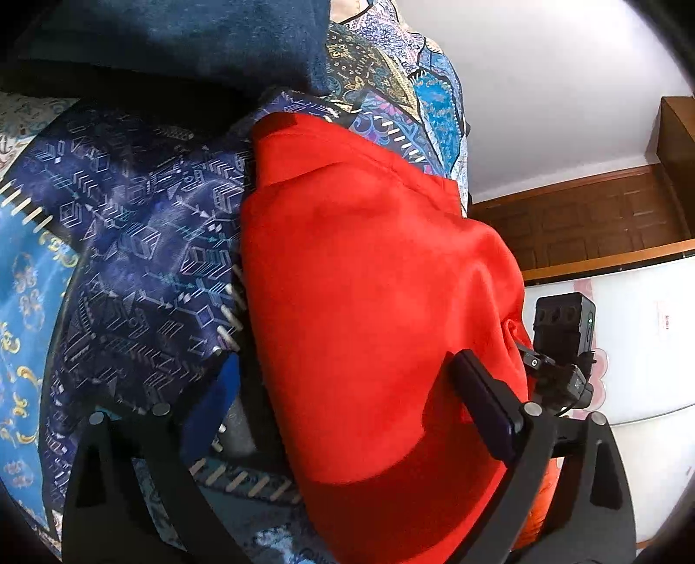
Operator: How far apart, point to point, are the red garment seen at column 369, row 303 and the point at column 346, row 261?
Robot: 1.8 centimetres
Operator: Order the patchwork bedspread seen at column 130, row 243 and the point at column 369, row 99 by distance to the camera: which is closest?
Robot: the patchwork bedspread seen at column 130, row 243
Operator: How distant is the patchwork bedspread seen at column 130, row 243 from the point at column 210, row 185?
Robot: 5.3 centimetres
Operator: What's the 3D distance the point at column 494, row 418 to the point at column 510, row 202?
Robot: 224.8 centimetres
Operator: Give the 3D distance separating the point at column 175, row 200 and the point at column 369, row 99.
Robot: 18.7 centimetres
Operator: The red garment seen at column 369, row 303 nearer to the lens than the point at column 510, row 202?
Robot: yes
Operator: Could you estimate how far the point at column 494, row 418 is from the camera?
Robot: 7.0 centimetres
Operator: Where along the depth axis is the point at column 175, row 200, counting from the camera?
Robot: 11.5 centimetres
